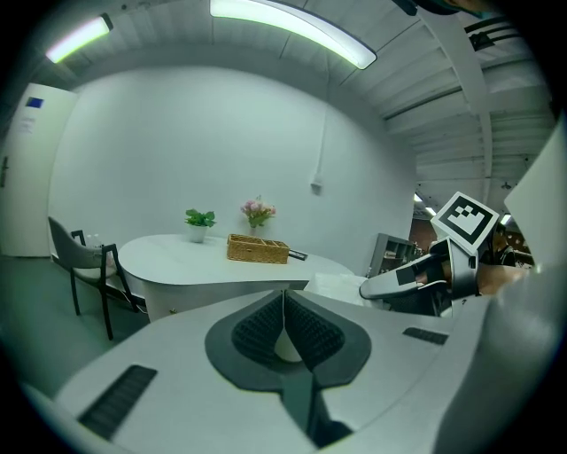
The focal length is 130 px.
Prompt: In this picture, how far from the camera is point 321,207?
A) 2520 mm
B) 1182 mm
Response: B

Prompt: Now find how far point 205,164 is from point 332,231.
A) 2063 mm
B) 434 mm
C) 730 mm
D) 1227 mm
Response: D

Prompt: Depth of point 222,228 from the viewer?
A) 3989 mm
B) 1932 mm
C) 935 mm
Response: C

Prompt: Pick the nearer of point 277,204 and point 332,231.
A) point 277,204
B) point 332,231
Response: A

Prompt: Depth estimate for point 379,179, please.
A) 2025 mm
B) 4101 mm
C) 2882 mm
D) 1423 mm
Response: D

